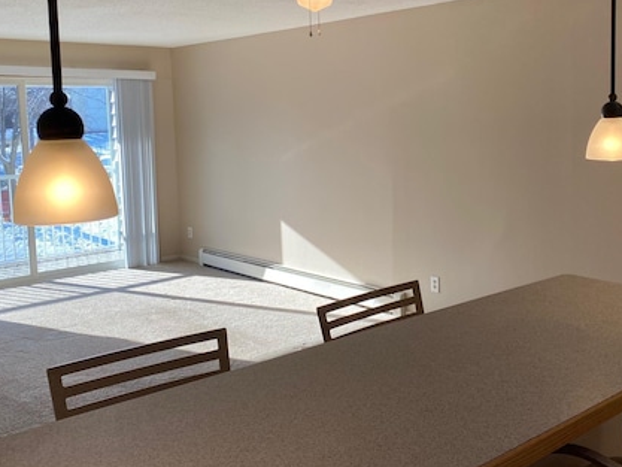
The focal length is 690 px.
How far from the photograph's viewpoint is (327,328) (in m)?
2.34

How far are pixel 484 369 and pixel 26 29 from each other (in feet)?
17.5

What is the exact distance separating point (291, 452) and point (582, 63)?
11.0 feet

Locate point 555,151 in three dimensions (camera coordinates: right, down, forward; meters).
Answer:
(1.52, -0.51, 4.14)

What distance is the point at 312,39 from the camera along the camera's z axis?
18.9 feet

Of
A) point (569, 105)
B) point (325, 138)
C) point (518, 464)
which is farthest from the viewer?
point (325, 138)

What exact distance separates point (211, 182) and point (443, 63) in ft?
11.0

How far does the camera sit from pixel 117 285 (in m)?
6.71

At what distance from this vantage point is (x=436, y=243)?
198 inches

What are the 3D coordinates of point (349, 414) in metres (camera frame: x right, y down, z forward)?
(0.09, 0.39, 1.54)

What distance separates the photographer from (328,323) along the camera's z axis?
236 centimetres

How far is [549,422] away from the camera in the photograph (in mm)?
1424

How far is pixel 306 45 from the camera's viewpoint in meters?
5.87

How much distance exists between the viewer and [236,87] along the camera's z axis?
6750 millimetres

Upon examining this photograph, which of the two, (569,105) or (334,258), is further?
(334,258)

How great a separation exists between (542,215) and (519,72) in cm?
93

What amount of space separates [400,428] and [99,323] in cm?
446

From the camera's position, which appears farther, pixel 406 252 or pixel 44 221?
pixel 406 252

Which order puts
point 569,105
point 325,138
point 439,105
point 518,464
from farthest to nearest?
point 325,138 > point 439,105 > point 569,105 > point 518,464

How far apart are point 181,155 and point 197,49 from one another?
120 cm

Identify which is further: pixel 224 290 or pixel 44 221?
pixel 224 290

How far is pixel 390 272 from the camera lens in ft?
17.8

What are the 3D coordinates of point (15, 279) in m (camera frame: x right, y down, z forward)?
(-2.80, 0.43, 6.92)
